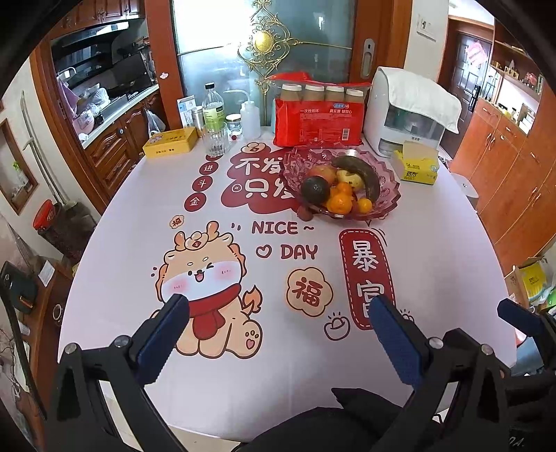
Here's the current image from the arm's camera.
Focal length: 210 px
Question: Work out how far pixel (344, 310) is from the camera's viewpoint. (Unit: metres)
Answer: ~0.332 m.

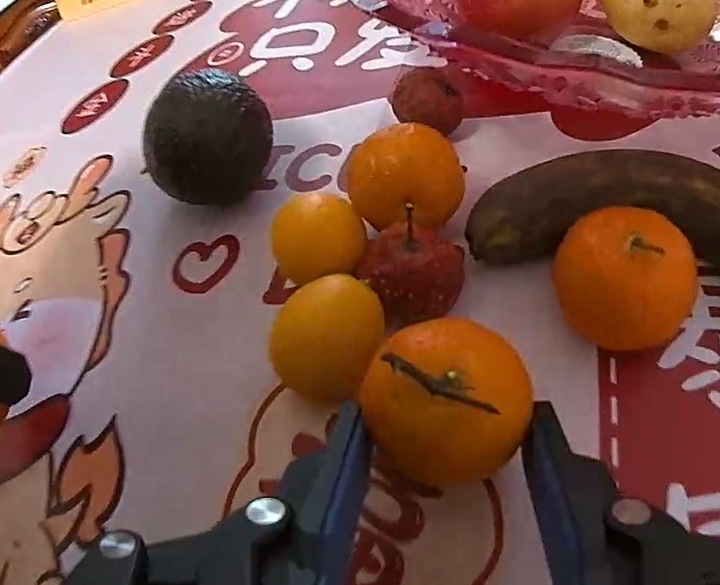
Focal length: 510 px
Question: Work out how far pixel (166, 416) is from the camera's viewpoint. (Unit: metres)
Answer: ~0.162 m.

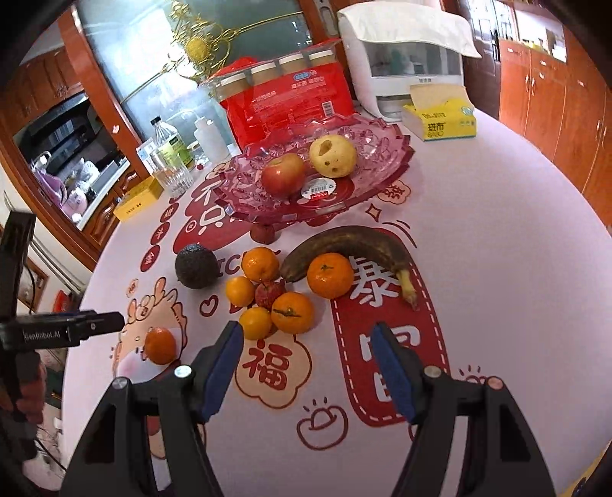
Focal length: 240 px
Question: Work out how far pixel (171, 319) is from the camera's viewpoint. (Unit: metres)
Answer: ~0.273 m.

